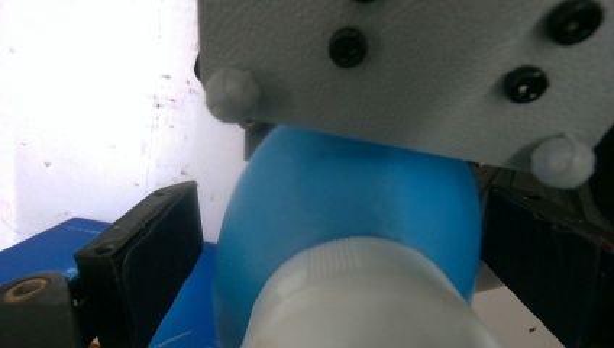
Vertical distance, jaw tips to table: 9.1 inches
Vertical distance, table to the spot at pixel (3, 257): 3.8 inches
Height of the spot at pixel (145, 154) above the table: 0.0 inches
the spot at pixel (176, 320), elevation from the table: 5.0 inches
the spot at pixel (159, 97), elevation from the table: 0.0 inches
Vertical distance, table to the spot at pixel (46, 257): 3.4 inches
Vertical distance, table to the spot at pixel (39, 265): 3.8 inches
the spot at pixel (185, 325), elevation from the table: 5.2 inches
